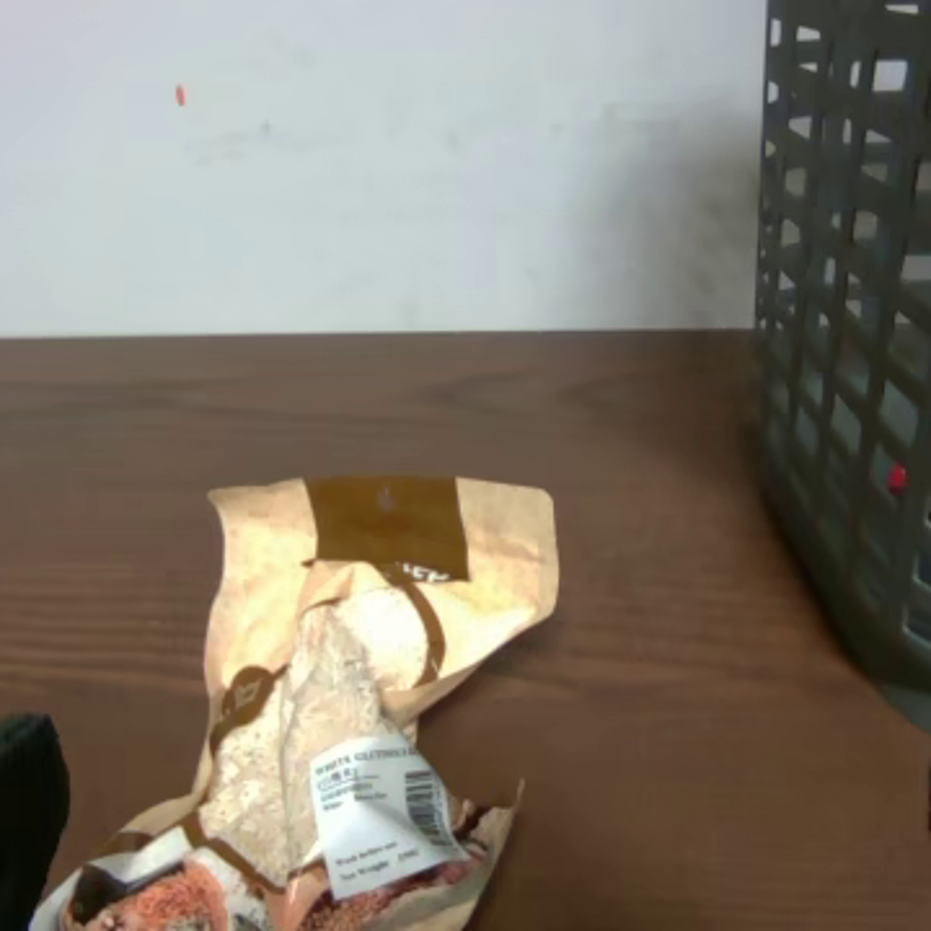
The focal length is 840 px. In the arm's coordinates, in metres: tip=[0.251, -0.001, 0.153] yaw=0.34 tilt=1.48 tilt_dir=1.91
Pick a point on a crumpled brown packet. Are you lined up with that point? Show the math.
Crumpled brown packet: pixel (365, 699)
Spot straight below the gripper: below the picture
Gap right in the picture: about -0.032 m
Gap up in the picture: about 0.127 m
Picture right, in the arm's axes = (cos(yaw), sin(yaw)) = (cos(0.34), sin(0.34)) = (0.943, 0.333)
Picture up, in the arm's axes = (-sin(yaw), cos(yaw)) = (-0.333, 0.943)
Move = gap right * picture right + gap up * picture up = -0.032 * (0.943, 0.333) + 0.127 * (-0.333, 0.943) = (-0.072, 0.109) m
Goal = tip + move = (0.251, -0.001) + (-0.072, 0.109) = (0.179, 0.108) m
Length of the move = sqrt((-0.072)^2 + 0.109^2) = 0.131 m
Lined up (within 0.02 m)? 0.131 >= 0.02, so no
